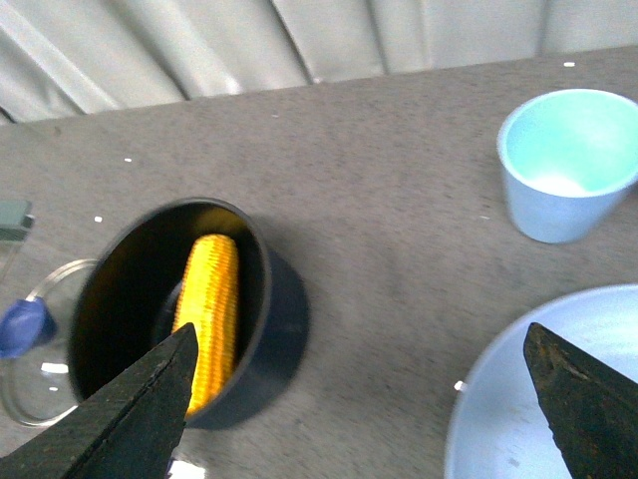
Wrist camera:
Q1. Depth of the spot at pixel (603, 440) from the viewer?
1: 16.0 centimeters 2: 7.6 centimeters
A1. 2

Q2. Depth of the spot at pixel (159, 277) from the viewer?
1: 21.5 centimeters 2: 36.8 centimeters 3: 107.2 centimeters 4: 62.8 centimeters
A2. 2

Q3. Depth of the spot at pixel (445, 266) from the viewer?
1: 20.2 centimeters 2: 13.2 centimeters 3: 47.3 centimeters 4: 30.9 centimeters
A3. 4

Q4. Depth of the spot at pixel (595, 49) from the viewer?
1: 21.9 centimeters 2: 34.4 centimeters
A4. 2

Q5. Depth of the spot at pixel (199, 82) from the viewer?
1: 177.6 centimeters 2: 94.3 centimeters 3: 334.5 centimeters 4: 50.1 centimeters
A5. 4

Q6. Depth of the spot at pixel (537, 56) from the viewer?
1: 36.4 centimeters 2: 59.3 centimeters
A6. 1

